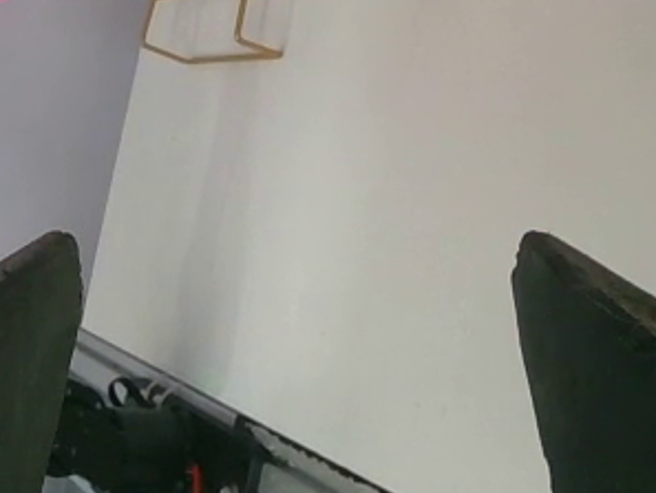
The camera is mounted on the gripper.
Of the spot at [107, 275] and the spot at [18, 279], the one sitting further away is the spot at [107, 275].
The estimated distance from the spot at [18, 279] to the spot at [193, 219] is 616 mm.
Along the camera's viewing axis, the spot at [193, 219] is 728 mm out.
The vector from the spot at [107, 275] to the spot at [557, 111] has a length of 529 mm.
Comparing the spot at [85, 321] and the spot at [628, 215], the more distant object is the spot at [85, 321].
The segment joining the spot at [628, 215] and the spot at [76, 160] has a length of 651 mm.
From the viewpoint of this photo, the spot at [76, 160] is 909 mm away.
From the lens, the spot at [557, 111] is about 448 mm away.
